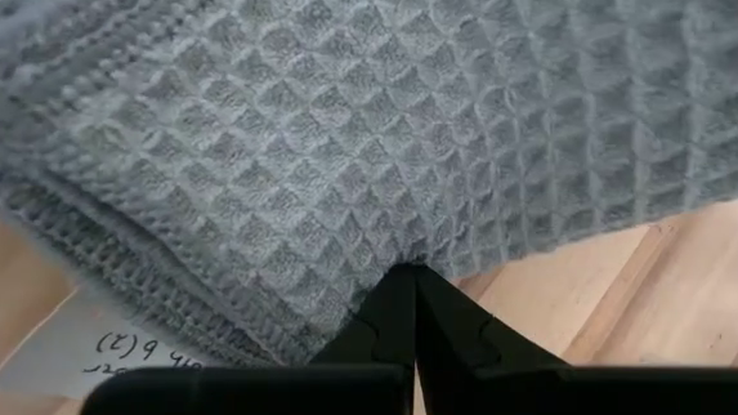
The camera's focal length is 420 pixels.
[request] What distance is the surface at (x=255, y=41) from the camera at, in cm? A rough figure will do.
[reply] 8 cm.
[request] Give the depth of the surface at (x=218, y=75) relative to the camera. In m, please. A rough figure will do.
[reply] 0.08 m.
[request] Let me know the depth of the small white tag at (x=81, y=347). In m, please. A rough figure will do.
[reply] 0.08 m.
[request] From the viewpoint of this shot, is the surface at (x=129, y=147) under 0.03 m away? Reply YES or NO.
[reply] NO.
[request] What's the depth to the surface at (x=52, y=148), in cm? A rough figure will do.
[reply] 7 cm.
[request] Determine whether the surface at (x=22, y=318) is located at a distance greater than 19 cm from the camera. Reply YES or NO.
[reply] NO.
